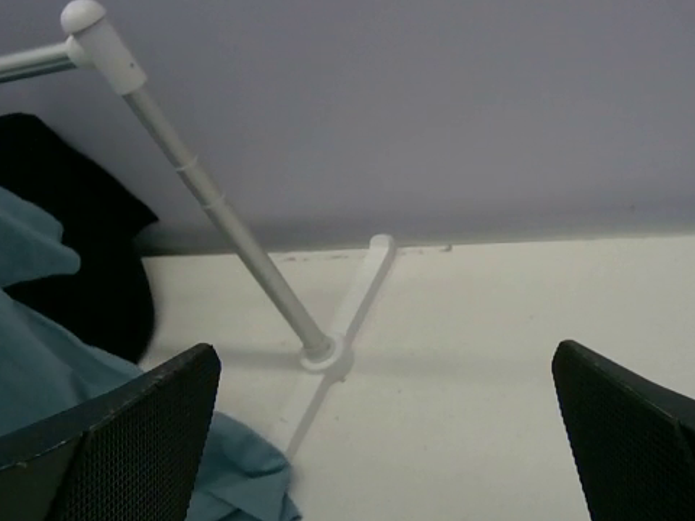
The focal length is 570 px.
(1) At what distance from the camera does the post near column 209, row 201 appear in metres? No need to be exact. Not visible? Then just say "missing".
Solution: 0.50
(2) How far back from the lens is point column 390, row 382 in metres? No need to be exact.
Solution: 0.62
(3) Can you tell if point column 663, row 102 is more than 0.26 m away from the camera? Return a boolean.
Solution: true
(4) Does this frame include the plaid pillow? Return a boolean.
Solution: false
